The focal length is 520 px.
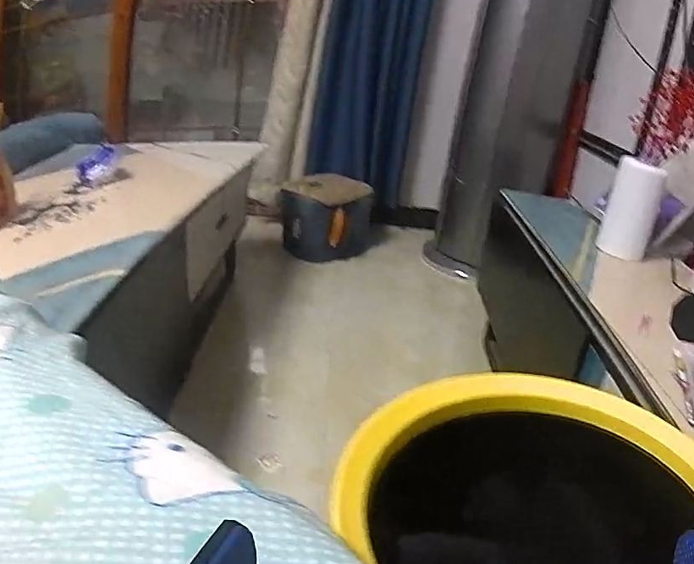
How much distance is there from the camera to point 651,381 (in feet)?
1.714

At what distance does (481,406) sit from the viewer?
0.356m

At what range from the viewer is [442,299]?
1653mm

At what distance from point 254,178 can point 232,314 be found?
76.6 centimetres

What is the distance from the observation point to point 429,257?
1919 millimetres

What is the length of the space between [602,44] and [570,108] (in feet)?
0.947

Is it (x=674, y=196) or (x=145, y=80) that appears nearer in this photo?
(x=674, y=196)

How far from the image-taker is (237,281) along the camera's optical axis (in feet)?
5.466

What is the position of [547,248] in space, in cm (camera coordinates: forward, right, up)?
(89.7, 35.8, 6.9)

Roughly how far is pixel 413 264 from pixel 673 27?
46.85 inches

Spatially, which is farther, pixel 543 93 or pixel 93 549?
pixel 543 93

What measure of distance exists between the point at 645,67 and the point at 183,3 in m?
1.932

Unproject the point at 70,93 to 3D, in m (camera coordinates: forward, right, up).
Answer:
(2.221, -1.415, 0.987)

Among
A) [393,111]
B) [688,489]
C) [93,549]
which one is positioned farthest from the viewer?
[393,111]

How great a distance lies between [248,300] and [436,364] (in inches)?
23.73

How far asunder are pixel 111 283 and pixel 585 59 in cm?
168.8

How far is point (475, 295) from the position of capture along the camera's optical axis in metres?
1.703

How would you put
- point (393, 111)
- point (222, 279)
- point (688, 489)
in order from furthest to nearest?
point (393, 111) > point (222, 279) > point (688, 489)

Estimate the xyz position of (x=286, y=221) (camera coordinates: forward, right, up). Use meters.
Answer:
(1.852, -0.220, 0.219)

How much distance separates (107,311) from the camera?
66.7cm

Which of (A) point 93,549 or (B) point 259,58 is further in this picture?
(B) point 259,58

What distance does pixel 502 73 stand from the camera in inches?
61.64

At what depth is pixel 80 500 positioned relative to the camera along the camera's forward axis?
17.4 centimetres
